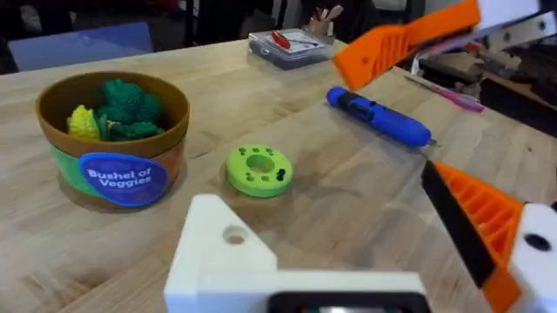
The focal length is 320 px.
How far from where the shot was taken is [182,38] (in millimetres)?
3015

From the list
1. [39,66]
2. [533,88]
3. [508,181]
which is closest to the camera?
[508,181]

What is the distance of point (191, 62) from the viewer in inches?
26.18

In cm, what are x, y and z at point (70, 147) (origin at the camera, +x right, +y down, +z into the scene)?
(-17.5, -1.1, 27.0)

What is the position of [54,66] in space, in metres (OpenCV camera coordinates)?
(-0.910, -0.383, 1.299)

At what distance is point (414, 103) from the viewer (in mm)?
749

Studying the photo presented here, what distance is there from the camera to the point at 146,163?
297 millimetres

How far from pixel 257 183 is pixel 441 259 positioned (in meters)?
0.241

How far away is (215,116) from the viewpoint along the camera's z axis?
522mm

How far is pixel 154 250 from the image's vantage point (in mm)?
309

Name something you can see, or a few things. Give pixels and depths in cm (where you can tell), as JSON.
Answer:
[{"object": "blue screwdriver", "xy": [378, 116], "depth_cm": 58.0}, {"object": "bare white holder", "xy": [228, 252]}]

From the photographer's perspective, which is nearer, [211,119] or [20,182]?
[20,182]

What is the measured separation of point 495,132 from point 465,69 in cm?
79.3

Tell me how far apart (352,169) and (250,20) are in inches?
90.71

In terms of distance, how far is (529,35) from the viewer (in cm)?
28.6

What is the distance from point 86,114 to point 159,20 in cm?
348.3

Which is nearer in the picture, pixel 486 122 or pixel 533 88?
pixel 486 122

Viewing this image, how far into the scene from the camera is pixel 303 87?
68.8 centimetres
